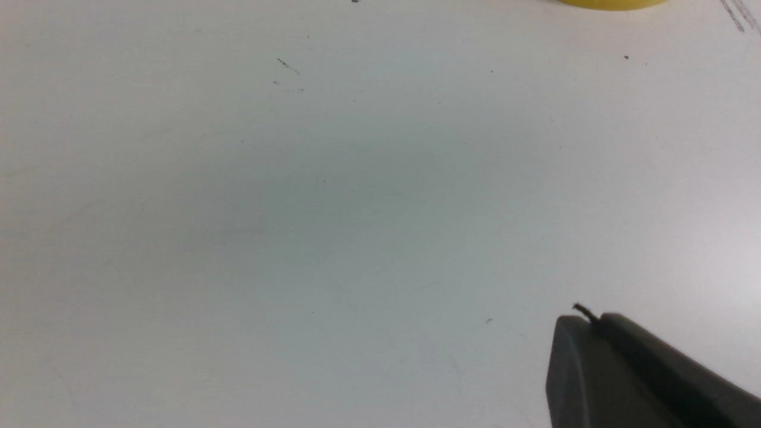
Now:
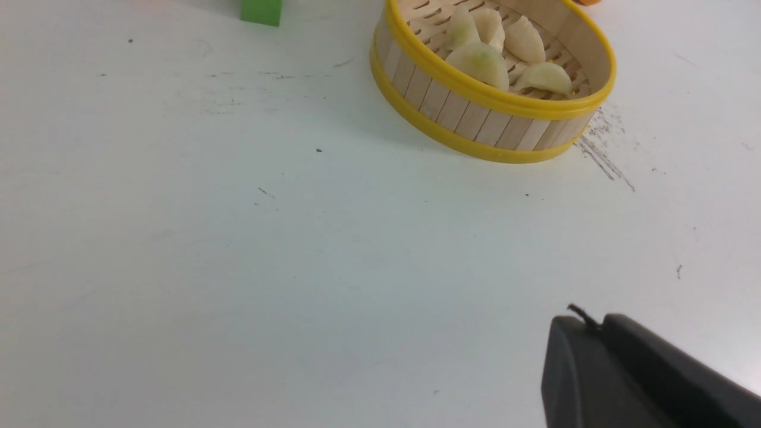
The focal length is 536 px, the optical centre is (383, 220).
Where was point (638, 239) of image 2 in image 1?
out of view
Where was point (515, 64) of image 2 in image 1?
out of view
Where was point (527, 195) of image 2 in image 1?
[626, 57]
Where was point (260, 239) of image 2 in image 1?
[283, 132]
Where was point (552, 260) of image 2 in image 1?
[648, 150]
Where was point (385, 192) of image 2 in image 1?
[440, 60]
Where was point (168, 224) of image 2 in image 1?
[170, 113]
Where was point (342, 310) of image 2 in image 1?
[382, 223]
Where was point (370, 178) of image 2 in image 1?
[422, 39]
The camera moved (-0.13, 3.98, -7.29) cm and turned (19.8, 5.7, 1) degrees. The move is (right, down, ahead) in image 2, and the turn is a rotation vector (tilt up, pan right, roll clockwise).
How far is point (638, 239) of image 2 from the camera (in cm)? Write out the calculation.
Match in image 1: out of view, so can't triangulate
Depth ≈ 44.6 cm
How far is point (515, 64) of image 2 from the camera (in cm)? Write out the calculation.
Match in image 1: out of view, so can't triangulate
Depth ≈ 50.3 cm
